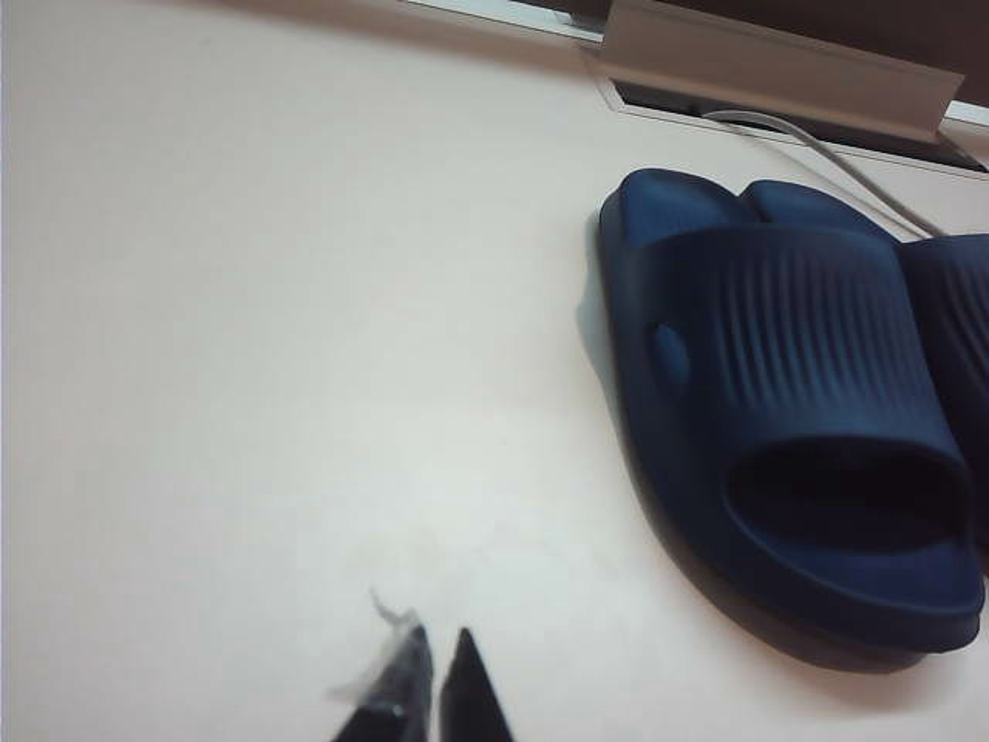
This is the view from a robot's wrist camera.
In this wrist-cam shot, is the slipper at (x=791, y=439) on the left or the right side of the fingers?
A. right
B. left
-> A.
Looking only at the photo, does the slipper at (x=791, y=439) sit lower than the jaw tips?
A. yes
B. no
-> B.
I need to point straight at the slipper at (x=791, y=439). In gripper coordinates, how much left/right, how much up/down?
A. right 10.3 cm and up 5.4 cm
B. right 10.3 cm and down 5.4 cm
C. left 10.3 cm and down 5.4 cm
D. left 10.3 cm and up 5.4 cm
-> B.
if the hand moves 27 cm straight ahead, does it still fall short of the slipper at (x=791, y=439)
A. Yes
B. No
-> B.
